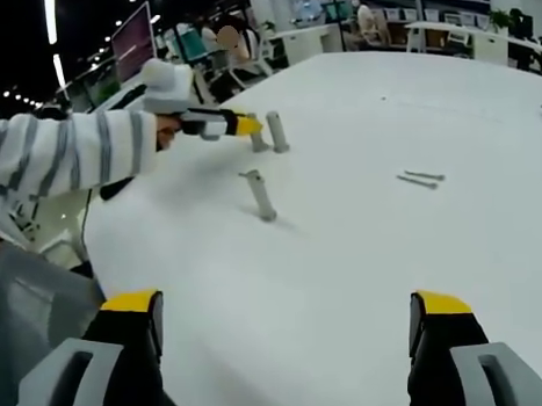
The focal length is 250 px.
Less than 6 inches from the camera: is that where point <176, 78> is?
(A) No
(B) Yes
A

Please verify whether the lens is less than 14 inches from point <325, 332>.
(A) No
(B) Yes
B

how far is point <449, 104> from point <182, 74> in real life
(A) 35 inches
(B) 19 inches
B

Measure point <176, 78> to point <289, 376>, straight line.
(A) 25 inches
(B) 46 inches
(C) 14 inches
C

